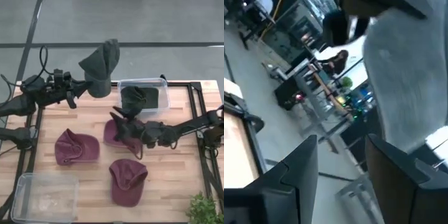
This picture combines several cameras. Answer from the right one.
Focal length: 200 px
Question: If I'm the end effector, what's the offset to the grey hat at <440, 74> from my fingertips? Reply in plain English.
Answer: You'd move 9.1 cm to the right, 2.5 cm up and 8.2 cm forward.

